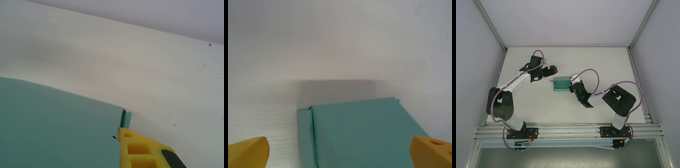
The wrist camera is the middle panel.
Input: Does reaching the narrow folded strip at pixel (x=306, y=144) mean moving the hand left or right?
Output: The answer is left.
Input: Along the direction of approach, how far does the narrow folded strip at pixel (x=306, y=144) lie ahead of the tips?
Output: 7.0 cm ahead.
